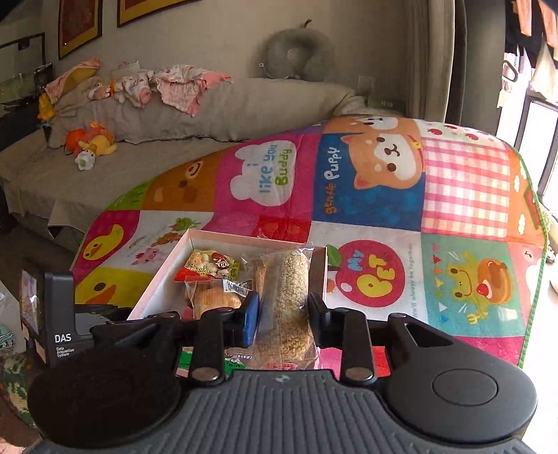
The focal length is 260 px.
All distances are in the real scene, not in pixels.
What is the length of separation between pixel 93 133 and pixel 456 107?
5.377 feet

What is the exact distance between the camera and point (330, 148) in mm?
452

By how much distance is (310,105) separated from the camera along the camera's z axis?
936 mm

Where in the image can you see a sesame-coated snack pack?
(287,304)

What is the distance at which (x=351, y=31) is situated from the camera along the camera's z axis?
0.872 m

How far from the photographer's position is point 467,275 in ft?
1.199

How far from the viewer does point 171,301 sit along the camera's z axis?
0.991 feet

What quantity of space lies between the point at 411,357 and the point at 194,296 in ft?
0.840

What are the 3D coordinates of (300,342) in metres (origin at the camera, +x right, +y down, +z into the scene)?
(0.007, 0.051, 0.119)

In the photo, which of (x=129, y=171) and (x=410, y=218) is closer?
(x=410, y=218)

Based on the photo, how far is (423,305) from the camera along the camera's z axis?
33.7cm

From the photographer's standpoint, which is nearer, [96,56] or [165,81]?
[165,81]

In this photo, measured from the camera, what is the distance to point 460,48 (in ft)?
1.593

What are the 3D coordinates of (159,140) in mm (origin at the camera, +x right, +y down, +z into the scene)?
(-638, -492, 1159)

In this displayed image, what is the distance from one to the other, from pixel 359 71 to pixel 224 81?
604 millimetres

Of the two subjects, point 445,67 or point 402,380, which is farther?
point 445,67

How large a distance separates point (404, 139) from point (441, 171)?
3.63 inches

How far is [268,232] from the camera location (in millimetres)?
465
